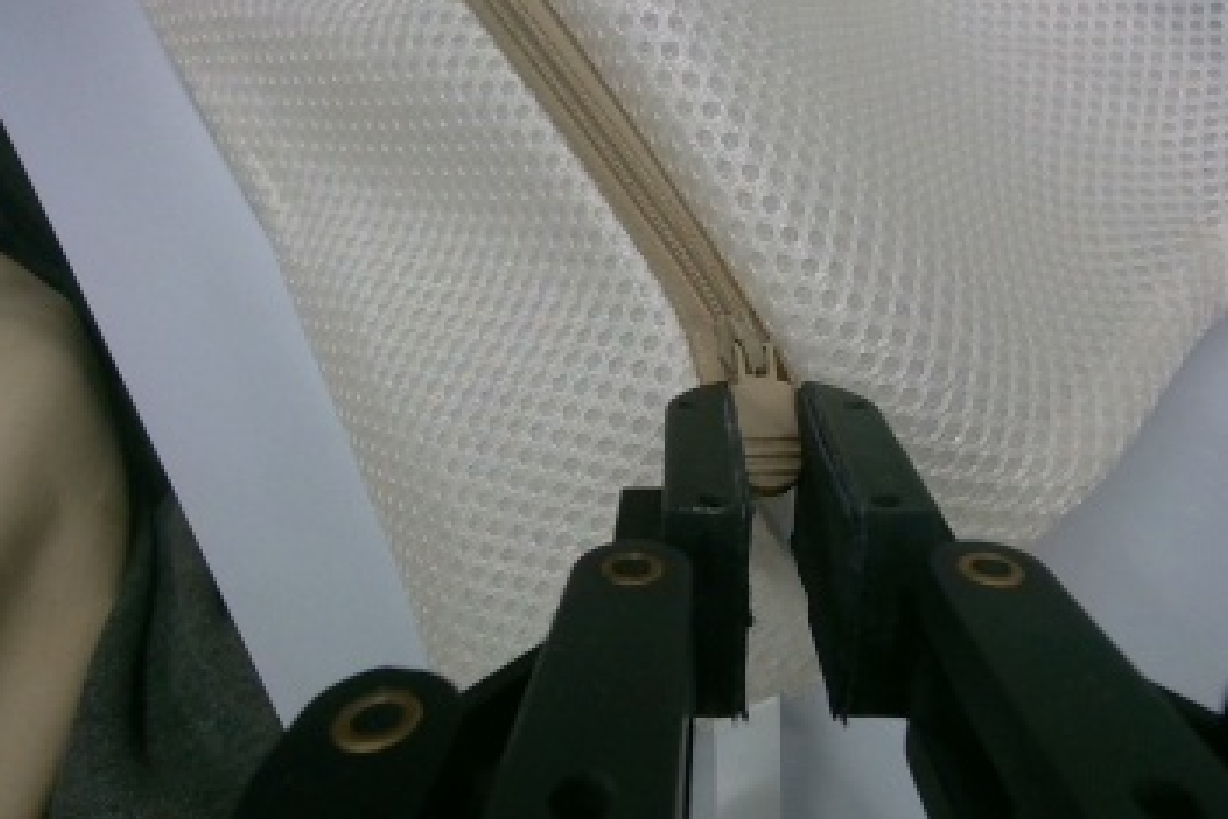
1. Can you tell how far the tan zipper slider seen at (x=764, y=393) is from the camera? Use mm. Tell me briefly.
It's about 95 millimetres away.
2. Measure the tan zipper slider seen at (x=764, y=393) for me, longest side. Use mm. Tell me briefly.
Looks like 22 millimetres.
